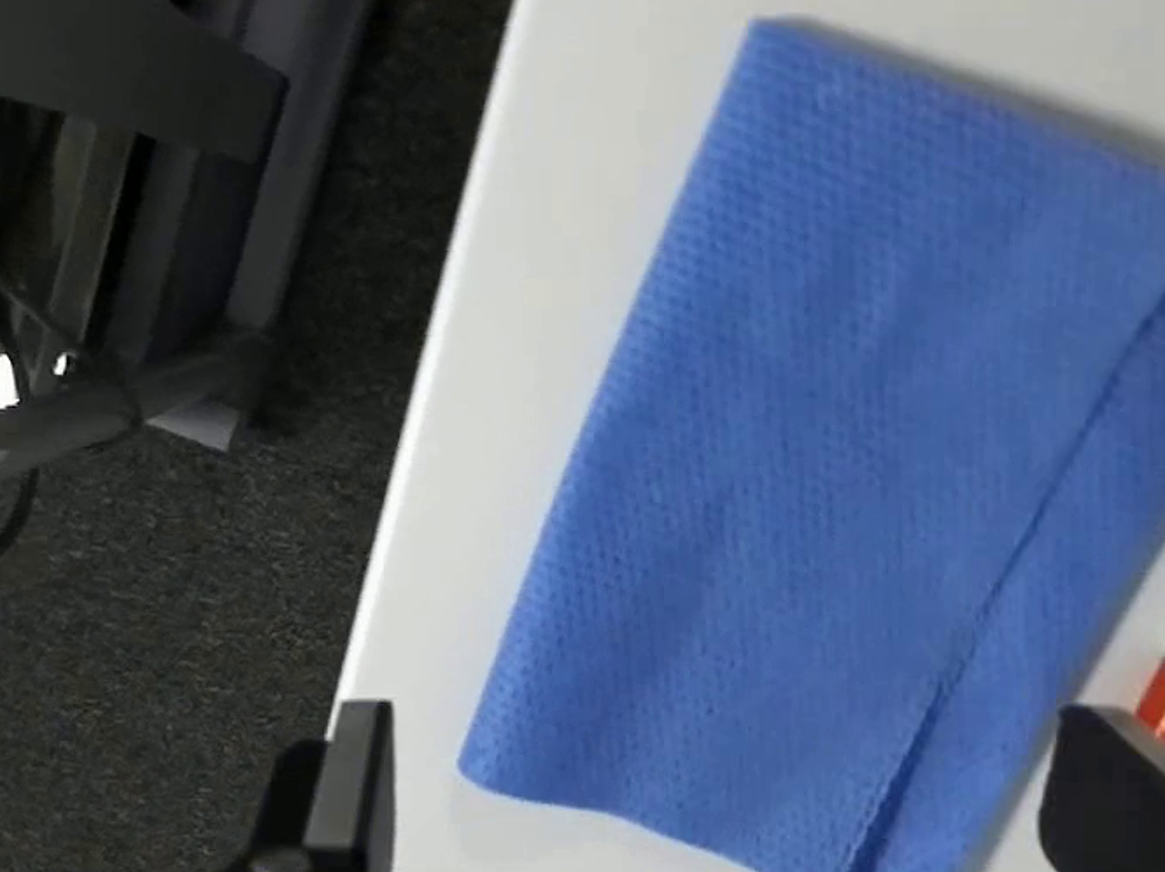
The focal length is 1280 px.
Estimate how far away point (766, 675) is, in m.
0.324
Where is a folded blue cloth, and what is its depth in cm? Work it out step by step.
Pixel: (882, 480)
Edge pixels: (728, 858), (1037, 118)
Span in the image = √((1037 - 728)² + (858 - 118)²) = 802 px
Real span ≈ 19.1 cm
Distance = focal length × real span / span in the image = 1280 × 19.1 / 802 = 30.5 cm
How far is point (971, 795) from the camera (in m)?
0.330
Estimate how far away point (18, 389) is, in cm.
92.5
